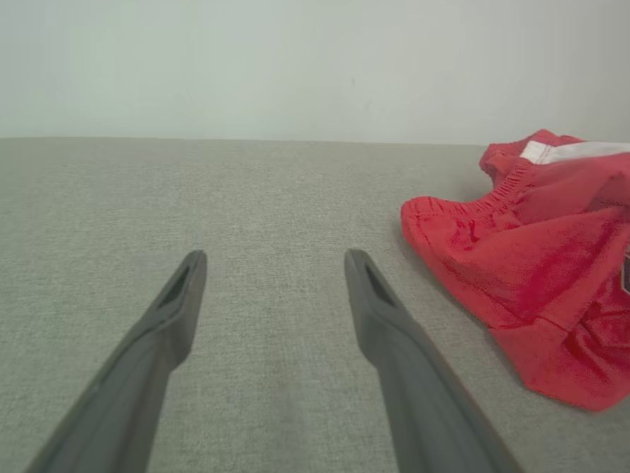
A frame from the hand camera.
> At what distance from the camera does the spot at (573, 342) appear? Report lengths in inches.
8.0 in, roughly.
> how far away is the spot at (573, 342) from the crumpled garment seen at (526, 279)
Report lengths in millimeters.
My estimate is 43 mm.
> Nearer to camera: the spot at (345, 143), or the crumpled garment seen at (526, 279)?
The crumpled garment seen at (526, 279) is closer to the camera.
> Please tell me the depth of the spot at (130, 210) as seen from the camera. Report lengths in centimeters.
Roughly 25.2 cm from the viewpoint.
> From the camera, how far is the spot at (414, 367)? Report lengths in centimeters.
I'd say 7.3 cm.
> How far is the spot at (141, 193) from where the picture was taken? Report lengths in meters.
The camera is 0.271 m from the spot at (141, 193).
